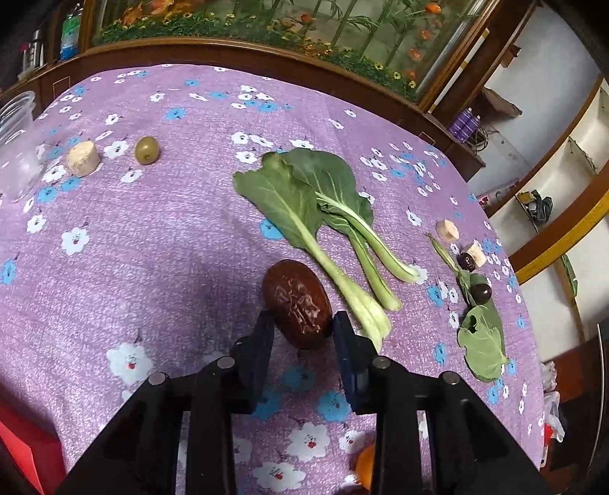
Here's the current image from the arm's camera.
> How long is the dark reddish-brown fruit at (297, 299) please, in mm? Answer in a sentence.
Measured end to end, the dark reddish-brown fruit at (297, 299) is approximately 51 millimeters.
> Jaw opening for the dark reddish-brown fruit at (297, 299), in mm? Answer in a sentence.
The dark reddish-brown fruit at (297, 299) is roughly 30 millimeters across.
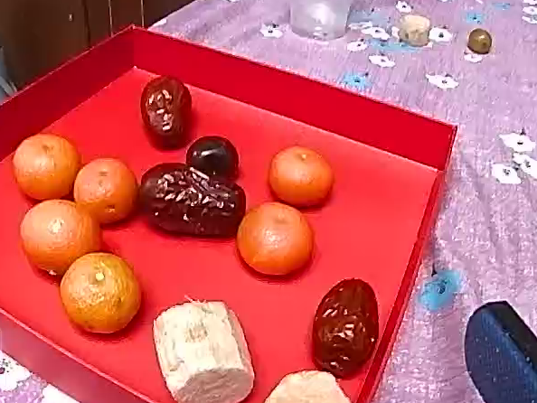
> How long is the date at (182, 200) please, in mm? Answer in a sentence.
Measured end to end, the date at (182, 200) is approximately 51 millimeters.
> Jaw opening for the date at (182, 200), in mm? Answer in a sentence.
The date at (182, 200) is roughly 32 millimeters across.
